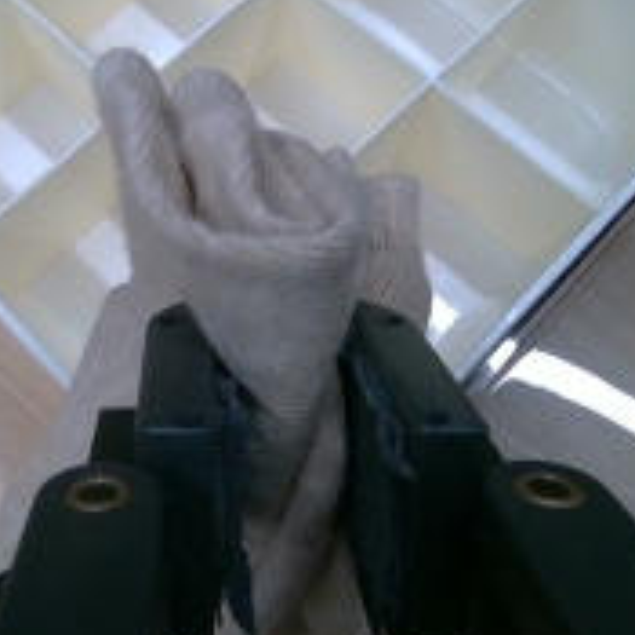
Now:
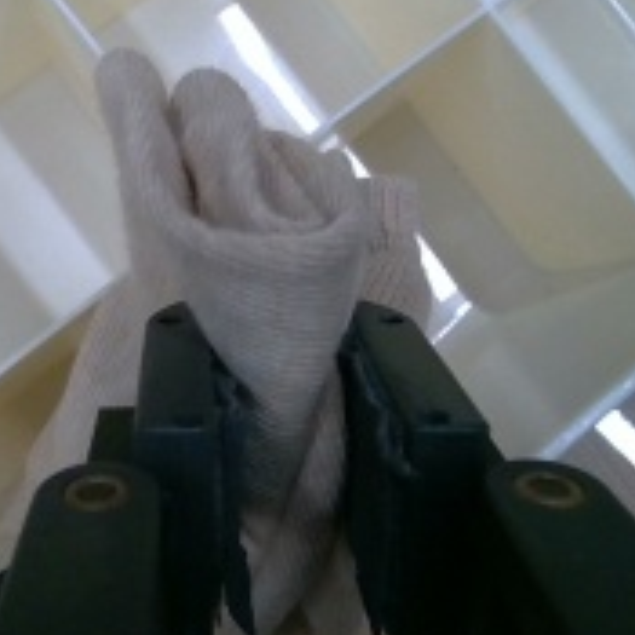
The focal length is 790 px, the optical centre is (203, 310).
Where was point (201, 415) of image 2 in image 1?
on the gripper
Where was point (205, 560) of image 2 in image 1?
on the gripper
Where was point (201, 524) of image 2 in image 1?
on the gripper
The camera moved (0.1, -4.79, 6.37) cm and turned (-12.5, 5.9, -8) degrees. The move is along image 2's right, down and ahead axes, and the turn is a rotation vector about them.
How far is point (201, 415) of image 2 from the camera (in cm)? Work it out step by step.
In image 1: it moves with the camera, so can't triangulate
Depth ≈ 7.5 cm
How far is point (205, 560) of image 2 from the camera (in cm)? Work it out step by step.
In image 1: it moves with the camera, so can't triangulate
Depth ≈ 7.5 cm
